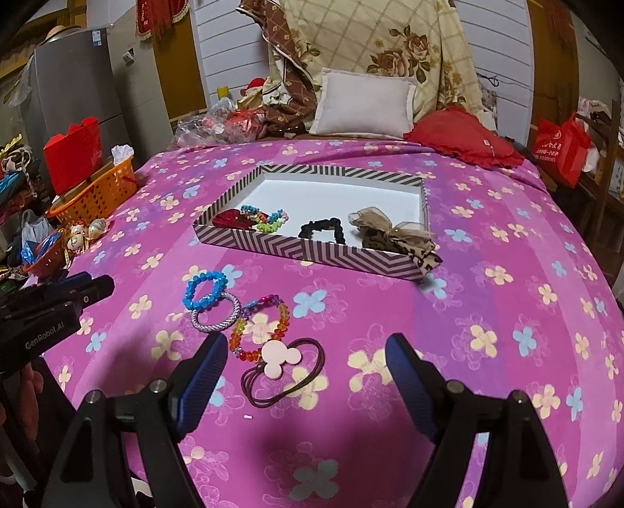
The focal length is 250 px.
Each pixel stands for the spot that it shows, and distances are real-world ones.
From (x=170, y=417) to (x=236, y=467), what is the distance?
0.141 metres

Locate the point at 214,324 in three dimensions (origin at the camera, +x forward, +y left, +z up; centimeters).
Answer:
(24.7, 10.6, -7.6)

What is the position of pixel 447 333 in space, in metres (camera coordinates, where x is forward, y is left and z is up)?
(0.213, -0.137, -0.078)

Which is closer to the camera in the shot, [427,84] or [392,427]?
[392,427]

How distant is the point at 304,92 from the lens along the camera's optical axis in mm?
907

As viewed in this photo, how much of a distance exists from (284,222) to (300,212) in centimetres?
3.7

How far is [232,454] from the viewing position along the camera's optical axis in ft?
0.470

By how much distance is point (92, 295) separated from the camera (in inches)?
5.26

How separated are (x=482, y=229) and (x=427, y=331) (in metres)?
0.234

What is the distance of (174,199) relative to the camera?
19.38 inches

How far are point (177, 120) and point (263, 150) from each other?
1060 mm

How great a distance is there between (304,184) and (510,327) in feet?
1.383

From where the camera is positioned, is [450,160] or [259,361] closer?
[259,361]

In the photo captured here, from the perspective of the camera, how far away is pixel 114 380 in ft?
0.616

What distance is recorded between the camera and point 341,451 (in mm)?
144

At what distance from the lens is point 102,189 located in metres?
0.495

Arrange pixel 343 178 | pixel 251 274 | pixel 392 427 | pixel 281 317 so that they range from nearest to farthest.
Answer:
pixel 392 427
pixel 281 317
pixel 251 274
pixel 343 178

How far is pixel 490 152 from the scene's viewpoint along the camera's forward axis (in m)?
0.532

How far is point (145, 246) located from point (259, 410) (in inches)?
14.47

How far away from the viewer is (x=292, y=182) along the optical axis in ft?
1.595

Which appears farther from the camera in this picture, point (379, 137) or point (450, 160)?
point (379, 137)

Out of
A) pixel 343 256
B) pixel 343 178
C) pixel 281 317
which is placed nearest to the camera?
pixel 281 317

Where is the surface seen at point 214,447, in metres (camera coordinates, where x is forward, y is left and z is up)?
(0.147, 0.080, -0.160)
